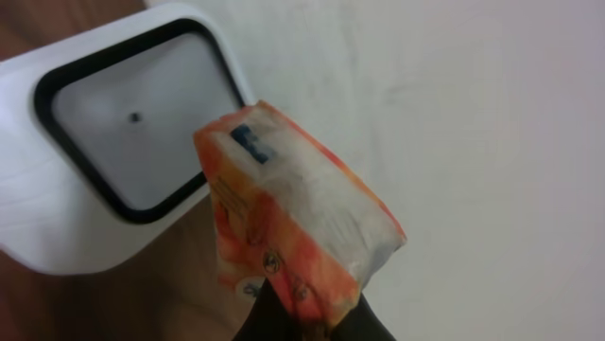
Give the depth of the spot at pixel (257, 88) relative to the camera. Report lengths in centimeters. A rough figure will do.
22 centimeters

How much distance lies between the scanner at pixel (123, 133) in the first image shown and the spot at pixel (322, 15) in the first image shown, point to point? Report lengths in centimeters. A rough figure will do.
13 centimeters

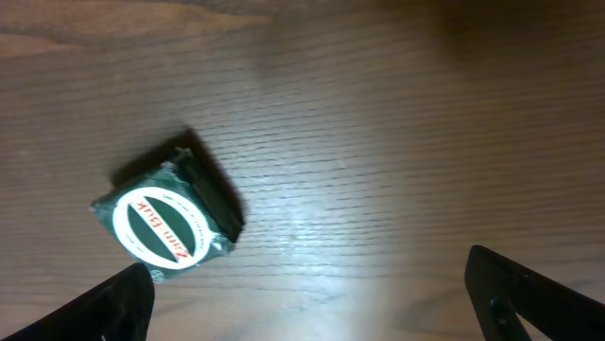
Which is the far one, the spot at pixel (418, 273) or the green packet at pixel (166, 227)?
the spot at pixel (418, 273)

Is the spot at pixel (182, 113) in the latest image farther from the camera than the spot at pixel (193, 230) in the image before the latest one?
nope

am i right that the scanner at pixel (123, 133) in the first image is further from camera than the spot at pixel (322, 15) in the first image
nope

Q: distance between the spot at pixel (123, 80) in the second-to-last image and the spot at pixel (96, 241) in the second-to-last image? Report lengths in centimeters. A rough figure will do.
7 centimeters

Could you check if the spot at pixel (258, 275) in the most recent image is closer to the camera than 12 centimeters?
nope

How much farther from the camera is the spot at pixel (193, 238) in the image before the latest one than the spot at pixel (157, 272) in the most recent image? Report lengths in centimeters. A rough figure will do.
7 centimeters

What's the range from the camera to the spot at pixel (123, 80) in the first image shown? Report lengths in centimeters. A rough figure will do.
13 centimeters

